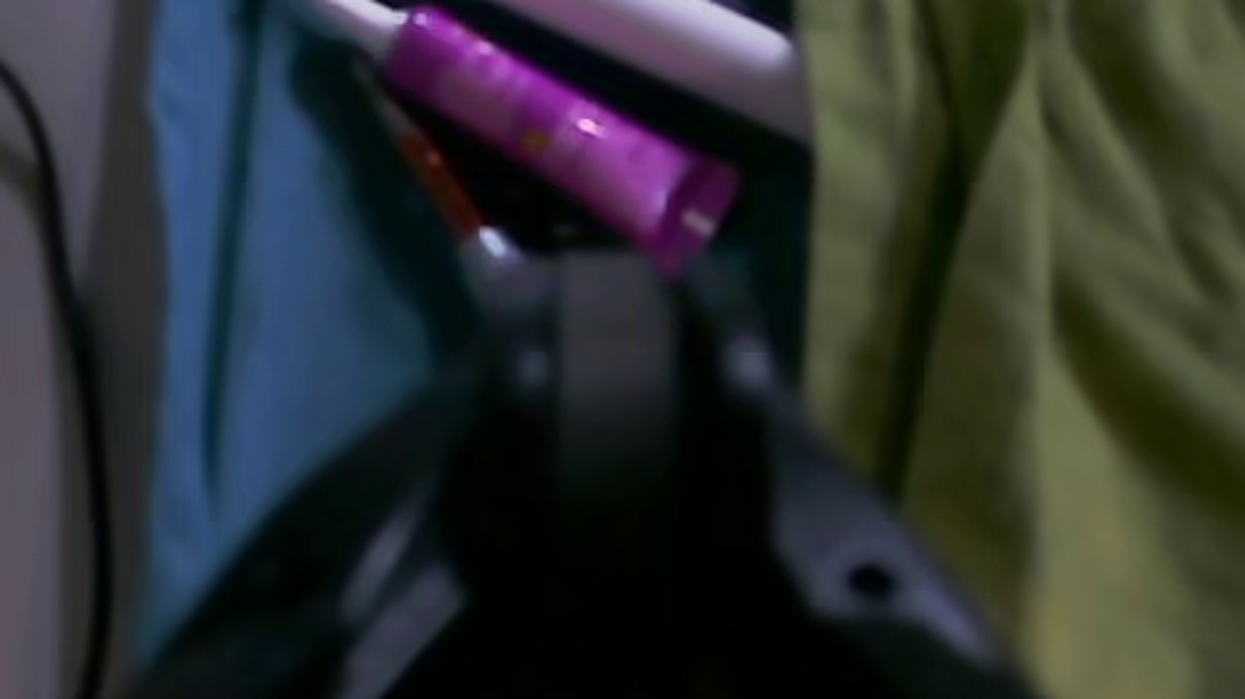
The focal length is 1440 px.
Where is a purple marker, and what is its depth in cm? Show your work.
Pixel: (639, 176)
Opposite edges: (381, 3), (713, 231)
Size in pixels = sqrt((713 - 381)**2 + (231 - 3)**2) = 403 px
Real size ~ 7.4 cm
Depth = focal length * real size / size in pixels = 1440 * 7.4 / 403 = 26.4 cm
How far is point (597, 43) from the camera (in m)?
0.27
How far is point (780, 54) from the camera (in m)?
0.28
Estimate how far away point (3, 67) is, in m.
0.26
